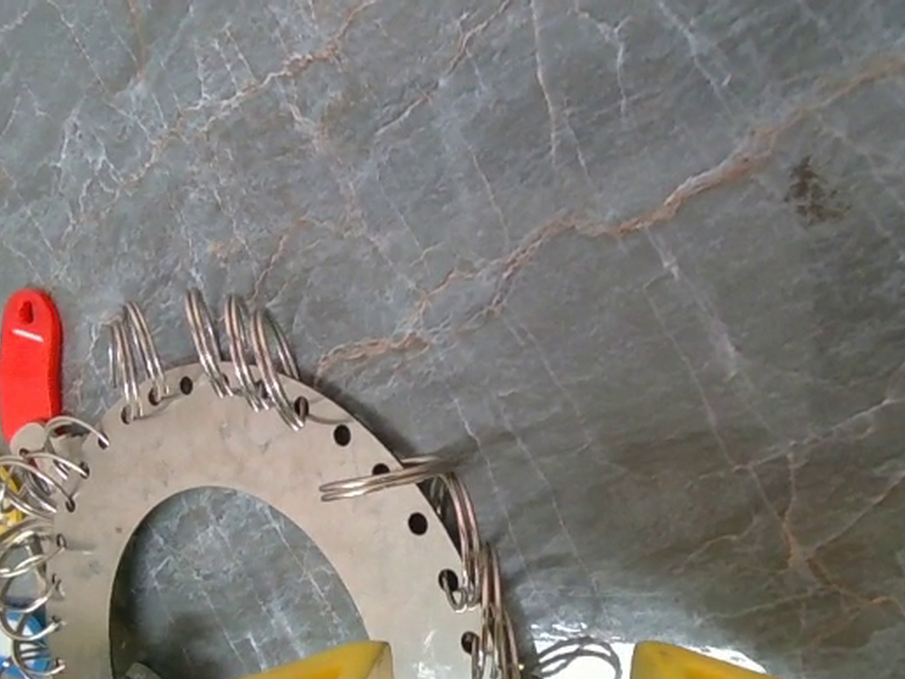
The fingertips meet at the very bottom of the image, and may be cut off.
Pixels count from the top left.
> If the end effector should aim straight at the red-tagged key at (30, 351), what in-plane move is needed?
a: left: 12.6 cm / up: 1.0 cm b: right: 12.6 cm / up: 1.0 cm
a: left: 12.6 cm / up: 1.0 cm
